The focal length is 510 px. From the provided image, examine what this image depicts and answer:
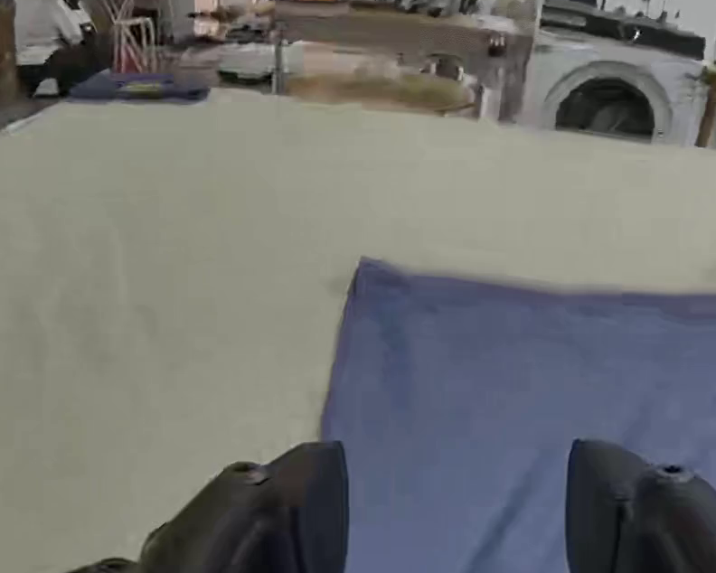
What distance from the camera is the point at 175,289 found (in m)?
0.450

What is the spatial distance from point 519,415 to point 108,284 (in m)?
0.369

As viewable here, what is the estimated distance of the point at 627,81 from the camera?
1382mm

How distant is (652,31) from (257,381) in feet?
5.157

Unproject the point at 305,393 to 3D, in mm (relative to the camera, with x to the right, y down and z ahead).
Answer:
(-38, 76, 363)

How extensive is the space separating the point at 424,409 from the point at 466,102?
1637 mm

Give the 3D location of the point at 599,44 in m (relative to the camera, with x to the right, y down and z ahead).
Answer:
(0.722, -0.732, 1.323)

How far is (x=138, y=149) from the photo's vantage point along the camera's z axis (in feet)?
2.362

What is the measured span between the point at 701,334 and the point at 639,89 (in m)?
1.302

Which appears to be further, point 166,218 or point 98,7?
point 98,7

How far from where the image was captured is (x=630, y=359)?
1.300 feet

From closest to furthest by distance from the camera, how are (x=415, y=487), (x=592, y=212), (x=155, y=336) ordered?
(x=415, y=487) < (x=155, y=336) < (x=592, y=212)

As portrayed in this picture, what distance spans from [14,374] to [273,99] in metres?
0.841

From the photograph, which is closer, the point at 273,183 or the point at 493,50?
the point at 273,183

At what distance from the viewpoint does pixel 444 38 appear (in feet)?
5.002

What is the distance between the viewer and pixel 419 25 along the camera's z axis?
1488 millimetres

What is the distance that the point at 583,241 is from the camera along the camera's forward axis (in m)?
0.578

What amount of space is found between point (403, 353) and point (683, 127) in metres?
1.567

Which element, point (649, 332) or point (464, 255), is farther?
point (464, 255)

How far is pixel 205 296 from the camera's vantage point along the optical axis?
0.445 metres

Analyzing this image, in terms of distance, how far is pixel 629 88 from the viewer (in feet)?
4.592

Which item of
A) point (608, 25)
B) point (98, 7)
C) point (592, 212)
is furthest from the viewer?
point (98, 7)

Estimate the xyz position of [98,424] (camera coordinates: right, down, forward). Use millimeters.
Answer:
(-178, 96, 322)
